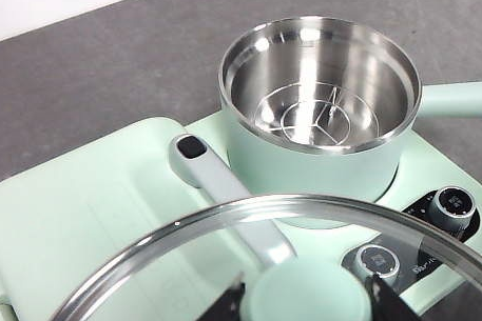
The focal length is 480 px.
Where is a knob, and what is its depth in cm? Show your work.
Location: (451, 207)
Edge pixels: (432, 198), (471, 219)
Span in pixels = √((471 - 432)² + (219 - 198)²) = 44 px
Actual span ≈ 3.3 cm
Depth = focal length × actual span / span in pixels = 480 × 3.3 / 44 = 36.0 cm
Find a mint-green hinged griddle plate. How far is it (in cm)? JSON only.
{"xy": [56, 220], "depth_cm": 33.7}
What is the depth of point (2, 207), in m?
0.34
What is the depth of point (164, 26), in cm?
63.5
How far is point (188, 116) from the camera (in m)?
0.53
